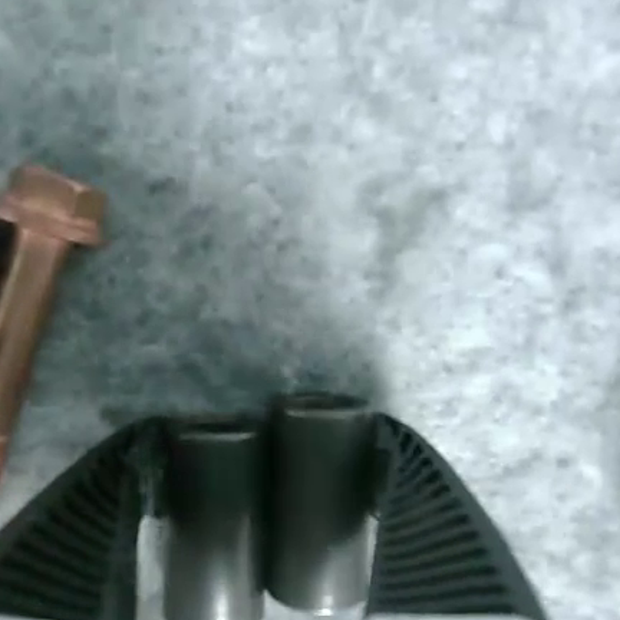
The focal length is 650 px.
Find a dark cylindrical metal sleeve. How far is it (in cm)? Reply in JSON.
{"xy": [214, 570], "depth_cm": 10.1}
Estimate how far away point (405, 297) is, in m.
0.117
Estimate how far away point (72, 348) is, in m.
0.114
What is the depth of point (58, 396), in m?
0.115
